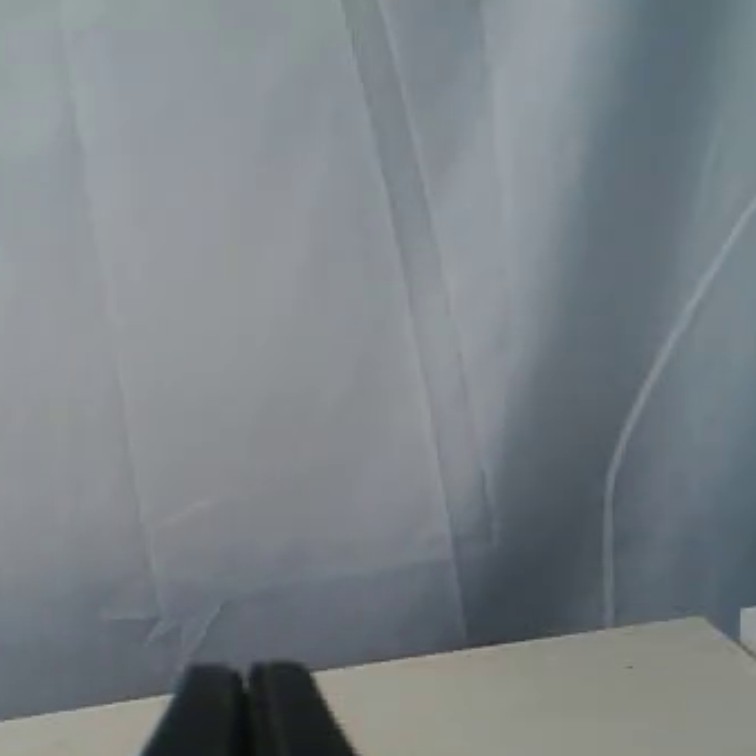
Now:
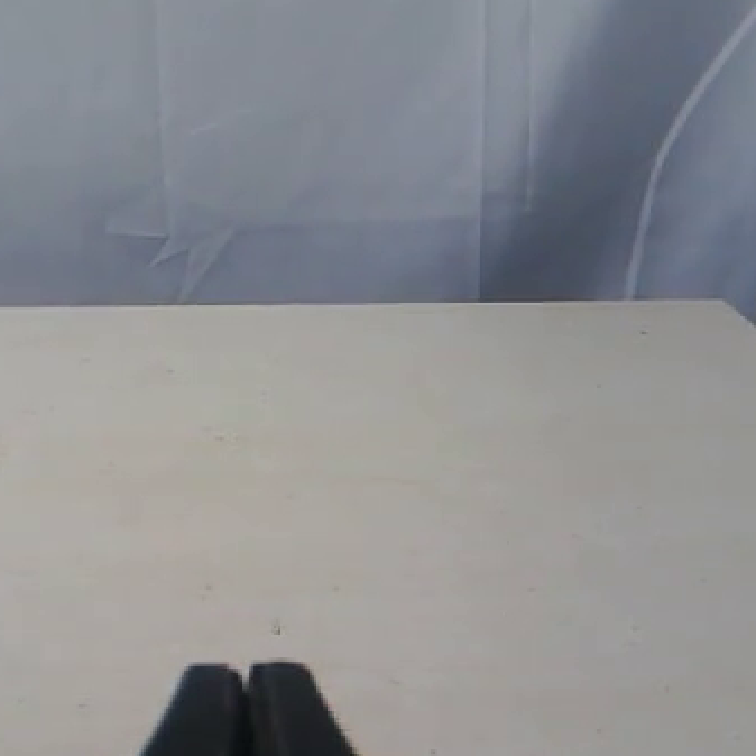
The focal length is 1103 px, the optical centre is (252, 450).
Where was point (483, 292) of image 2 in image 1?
[468, 632]
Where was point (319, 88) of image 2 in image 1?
[282, 466]
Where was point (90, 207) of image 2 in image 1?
[81, 599]
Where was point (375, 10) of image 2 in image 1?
[323, 394]
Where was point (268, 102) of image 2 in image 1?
[237, 483]
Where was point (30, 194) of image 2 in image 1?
[22, 595]
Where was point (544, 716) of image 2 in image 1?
out of view
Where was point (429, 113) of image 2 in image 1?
[387, 473]
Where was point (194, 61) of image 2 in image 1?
[164, 458]
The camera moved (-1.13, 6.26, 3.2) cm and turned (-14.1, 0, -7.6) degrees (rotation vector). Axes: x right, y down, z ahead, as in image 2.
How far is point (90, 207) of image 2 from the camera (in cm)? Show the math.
Match in image 1: (81, 599)
Lens distortion: small
With the camera's turn undone = (81, 599) rotated by (14.1, 0, 7.6) degrees = (81, 303)
Parallax in y = 303 - 207 = 96 px
Pixels from centre = 303 - 450 = -147 px
Depth = (focal length * move down - pixels from centre * move ahead) / parallax = (1103 * 6.26 - (-147) * 3.2) / 96 = (6904.78 - (-470.4)) / 96 = 7375.18 / 96 = 76.8 cm
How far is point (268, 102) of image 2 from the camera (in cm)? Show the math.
Match in image 1: (237, 483)
Lens distortion: small
With the camera's turn undone = (237, 483) rotated by (14.1, 0, 7.6) degrees = (251, 206)
Parallax in y = 206 - 102 = 104 px
Pixels from centre = 206 - 450 = -244 px
Depth = (focal length * move down - pixels from centre * move ahead) / parallax = (1103 * 6.26 - (-244) * 3.2) / 104 = (6904.78 - (-780.8)) / 104 = 7685.58 / 104 = 73.9 cm
